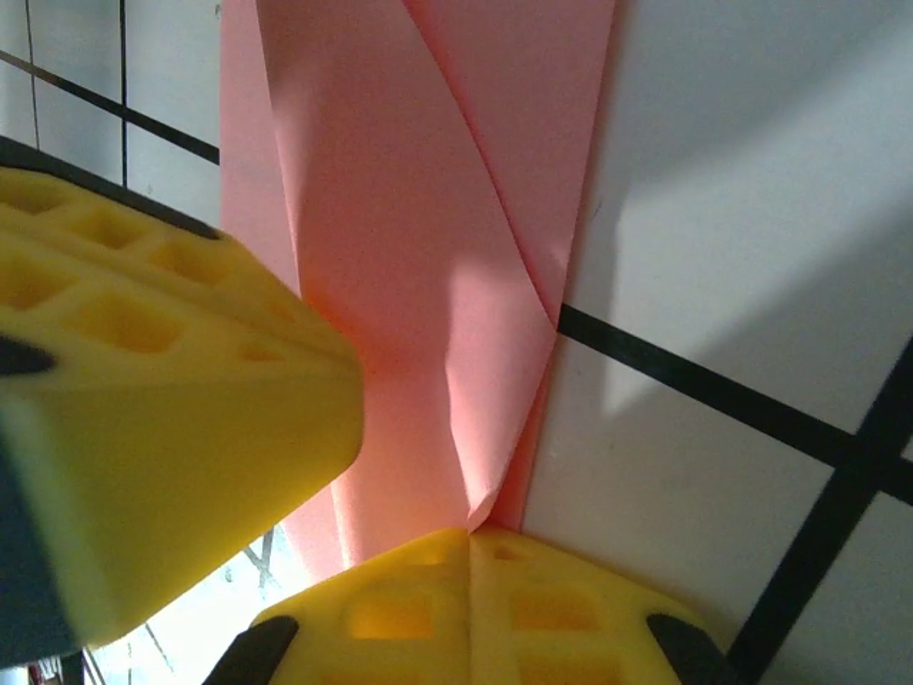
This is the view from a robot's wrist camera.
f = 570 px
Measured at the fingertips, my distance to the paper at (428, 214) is 6 centimetres.
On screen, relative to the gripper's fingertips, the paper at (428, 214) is higher.
